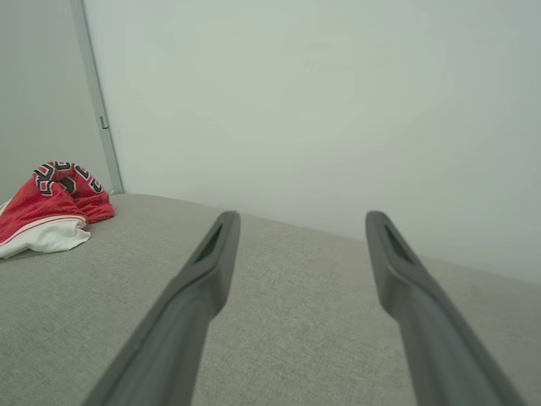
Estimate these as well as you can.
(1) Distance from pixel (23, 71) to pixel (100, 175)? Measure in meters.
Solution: approximately 0.323 metres
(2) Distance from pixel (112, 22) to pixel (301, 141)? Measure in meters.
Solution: approximately 0.612 metres
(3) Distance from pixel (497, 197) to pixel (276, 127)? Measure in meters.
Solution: approximately 0.438 metres
